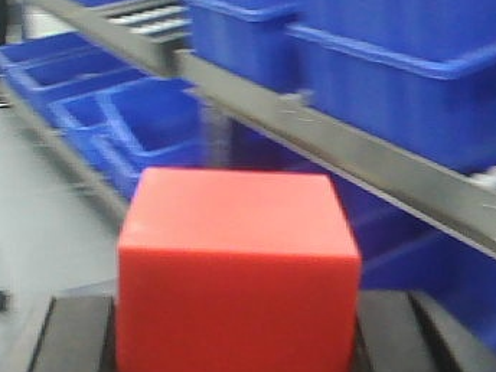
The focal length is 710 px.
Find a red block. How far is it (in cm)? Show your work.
Location: (240, 263)
Edge pixels: (118, 306), (354, 314)
Size in pixels = sqrt((354 - 118)^2 + (314 - 306)^2) = 236 px
True size: about 3.3 cm
Depth = focal length * true size / size in pixels = 710 * 3.3 / 236 = 9.9 cm
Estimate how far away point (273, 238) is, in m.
0.101
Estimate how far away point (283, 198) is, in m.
0.113
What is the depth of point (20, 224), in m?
2.872
